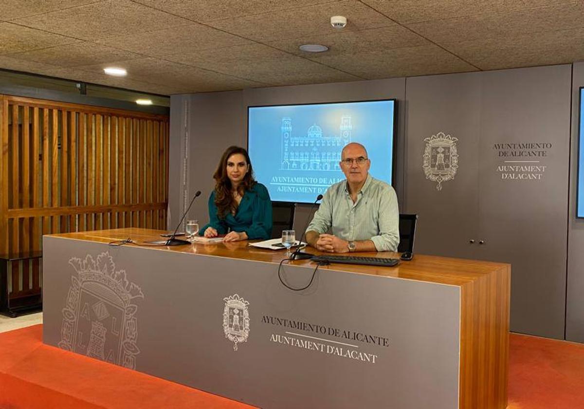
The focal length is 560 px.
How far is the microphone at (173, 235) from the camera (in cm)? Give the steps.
Edge pixels: (201, 192), (168, 245)
True span across the line of sight ≈ 39.3 cm
Span in the image = √((201 - 168)² + (245 - 192)²) = 62 px
Depth = focal length × true span / span in the image = 560 × 39.3 / 62 = 355.0 cm
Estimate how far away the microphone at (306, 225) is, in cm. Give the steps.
Edge pixels: (320, 194), (292, 259)
True span across the line of sight ≈ 37.1 cm
Span in the image = √((320 - 292)² + (259 - 194)²) = 71 px
Depth = focal length × true span / span in the image = 560 × 37.1 / 71 = 292.6 cm
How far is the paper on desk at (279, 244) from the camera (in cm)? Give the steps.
Edge pixels: (248, 244), (306, 244)
True span across the line of sight ≈ 34.1 cm
Span in the image = 306 - 248 = 58 px
Depth = focal length × true span / span in the image = 560 × 34.1 / 58 = 329.2 cm
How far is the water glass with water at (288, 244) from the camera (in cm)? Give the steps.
Edge pixels: (288, 229), (288, 255)
True span across the line of sight ≈ 14.4 cm
Span in the image = 255 - 229 = 26 px
Depth = focal length × true span / span in the image = 560 × 14.4 / 26 = 310.2 cm
